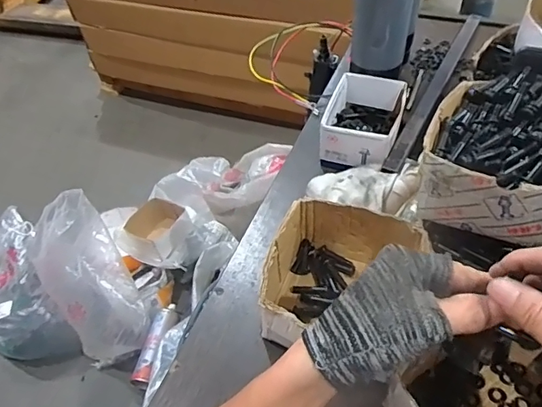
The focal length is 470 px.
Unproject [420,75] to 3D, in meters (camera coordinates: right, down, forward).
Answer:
(0.230, -0.196, 0.730)

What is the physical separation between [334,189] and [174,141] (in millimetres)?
1378

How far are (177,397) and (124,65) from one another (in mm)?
1515

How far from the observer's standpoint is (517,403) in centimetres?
40.8

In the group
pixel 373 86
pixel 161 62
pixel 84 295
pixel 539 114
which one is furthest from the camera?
pixel 161 62

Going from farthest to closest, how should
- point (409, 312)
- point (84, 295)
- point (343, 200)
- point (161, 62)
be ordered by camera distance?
point (161, 62) > point (84, 295) > point (343, 200) > point (409, 312)

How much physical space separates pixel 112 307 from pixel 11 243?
28.7 centimetres

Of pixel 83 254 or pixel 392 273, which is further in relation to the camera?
pixel 83 254

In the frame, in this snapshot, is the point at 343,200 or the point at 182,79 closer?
the point at 343,200

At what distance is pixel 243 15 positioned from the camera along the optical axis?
4.726 feet

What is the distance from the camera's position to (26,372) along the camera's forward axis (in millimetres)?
1116

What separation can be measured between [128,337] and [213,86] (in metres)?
0.96

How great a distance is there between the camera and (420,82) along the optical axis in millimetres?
718

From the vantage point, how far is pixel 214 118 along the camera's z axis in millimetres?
1798

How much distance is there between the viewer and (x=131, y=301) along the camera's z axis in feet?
3.69

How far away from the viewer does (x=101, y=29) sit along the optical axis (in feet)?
5.22

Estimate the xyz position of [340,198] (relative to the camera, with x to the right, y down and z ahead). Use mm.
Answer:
(78, -6, 533)

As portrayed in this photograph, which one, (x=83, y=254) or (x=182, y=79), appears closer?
(x=83, y=254)

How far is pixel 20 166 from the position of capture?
1485 millimetres

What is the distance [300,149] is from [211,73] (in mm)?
1110

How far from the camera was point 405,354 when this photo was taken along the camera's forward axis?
0.970 feet

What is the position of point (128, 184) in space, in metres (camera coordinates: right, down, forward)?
(-0.487, -0.064, 1.607)

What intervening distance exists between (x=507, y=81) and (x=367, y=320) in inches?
11.65
